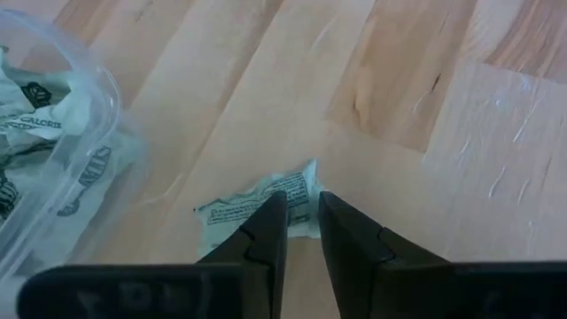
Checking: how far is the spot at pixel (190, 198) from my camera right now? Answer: About 12.2 centimeters.
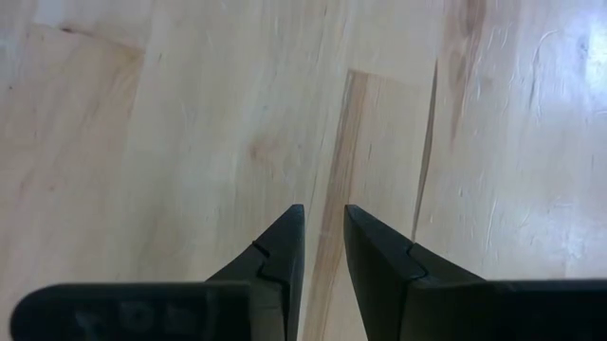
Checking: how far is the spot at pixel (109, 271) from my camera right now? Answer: About 12.1 centimeters.
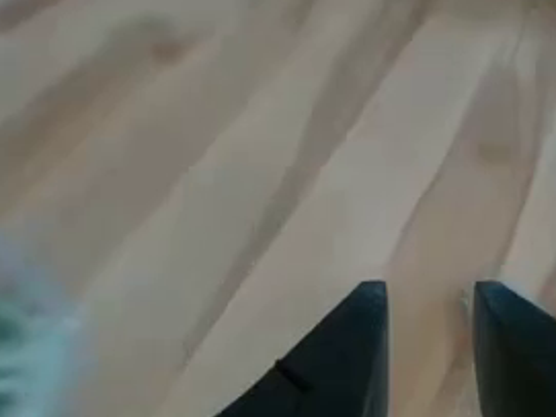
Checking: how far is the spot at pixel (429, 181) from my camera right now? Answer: About 29.1 centimeters.
